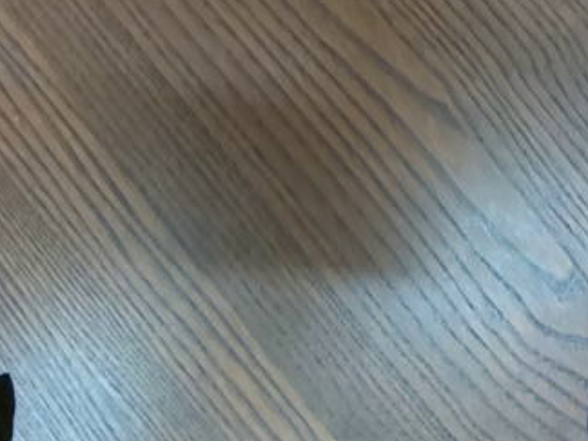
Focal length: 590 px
[request] Please estimate how far the spot at 58,111 lies from the spot at 278,385. In m, please. Roughly is fine. Answer in JSON.
[reply] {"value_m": 0.15}
[request] What distance is there between the spot at 382,405 and the spot at 392,360? In m, please. Roughly is fine. Answer in JSON.
[reply] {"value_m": 0.02}
[request] How far is it from the spot at 303,146 over to the spot at 351,126? In m, please. Roughly is fine. Answer in JSON.
[reply] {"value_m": 0.02}
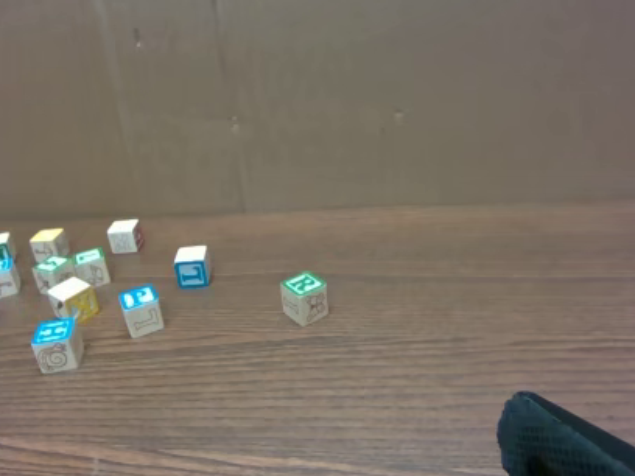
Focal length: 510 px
[request] Please estimate how far the spot at 154,360 lies from the spot at 414,371. In m, please. Roughly is fine. Answer in JSON.
[reply] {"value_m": 0.20}
[request] What distance is there between the spot at 517,416 and the spot at 75,167? In m, please. Roughly is fine. Answer in JSON.
[reply] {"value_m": 0.67}
[request] How far is it from the spot at 70,0 over to the spot at 396,156? In m, please. Roughly is fine. Answer in JSON.
[reply] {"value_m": 0.42}
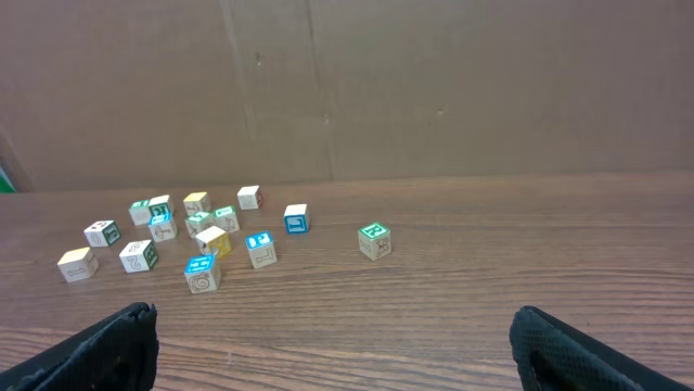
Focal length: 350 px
[request] Please estimate how far the spot at 612,292 lies from the spot at 163,91. In m, please. Roughly is fine. Answer in JSON.
[reply] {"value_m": 0.73}
[request] What distance is there between the spot at 497,174 and the spot at 467,360? In m, please. Roughly is fine. Answer in JSON.
[reply] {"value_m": 0.38}
[request] How far is it from the spot at 45,139 over to the spot at 547,146? In m, please. Roughly is fine. Answer in JSON.
[reply] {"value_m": 1.02}
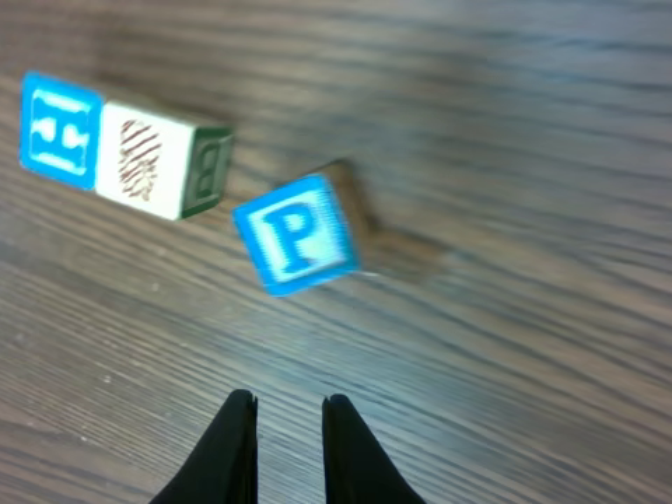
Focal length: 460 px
[request] Please estimate how far the spot at 338,262 lies from the spot at 167,440. In m, please. Roughly is fine. Answer in JSON.
[reply] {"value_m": 0.14}
[request] What distance is there between the spot at 298,343 and the spot at 62,109? In m, please. Roughly is fine. Answer in JSON.
[reply] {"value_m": 0.11}
[request] How far is it from the spot at 205,403 over to the spot at 282,430? In m, please. Roughly is fine. Answer in JSON.
[reply] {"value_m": 0.04}
